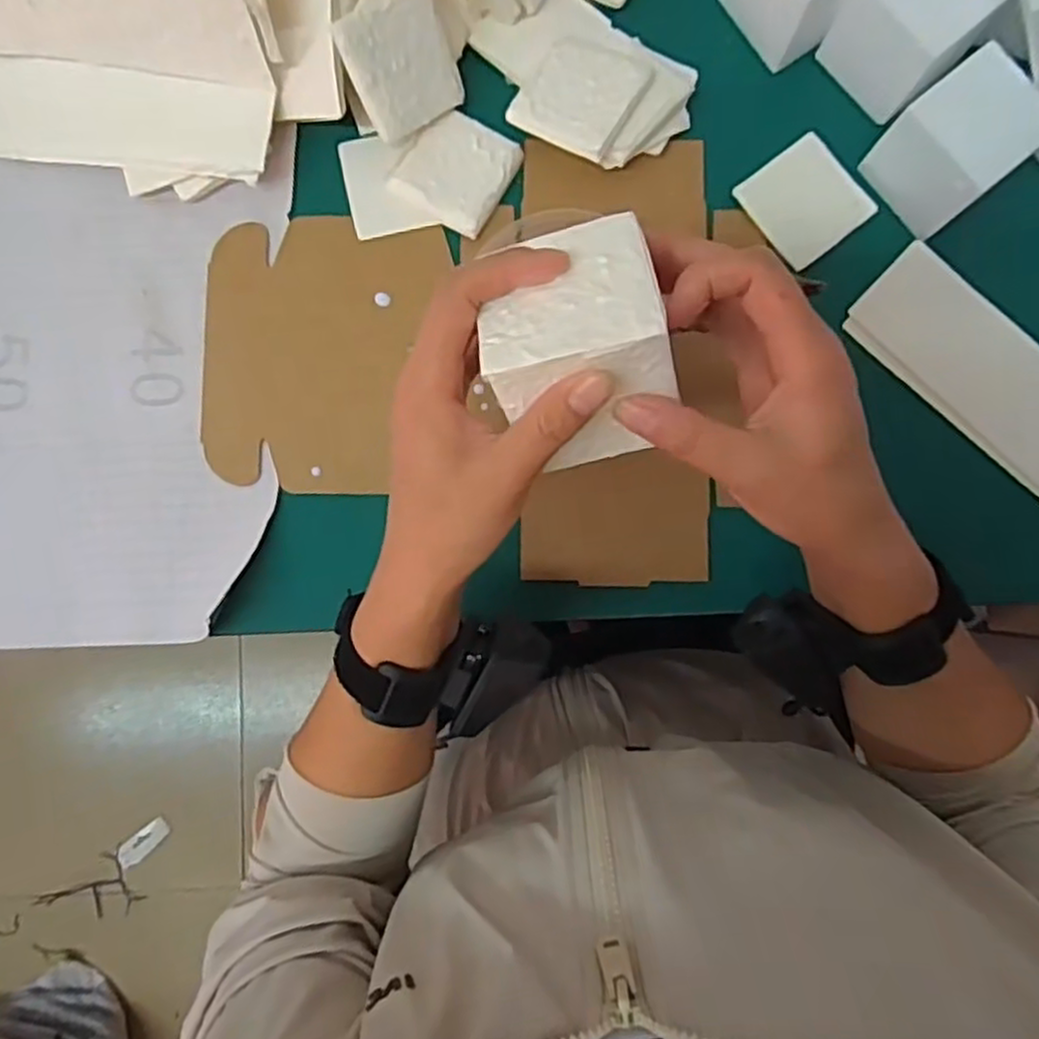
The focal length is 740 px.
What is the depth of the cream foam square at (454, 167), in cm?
47.7
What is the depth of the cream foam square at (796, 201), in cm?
48.0
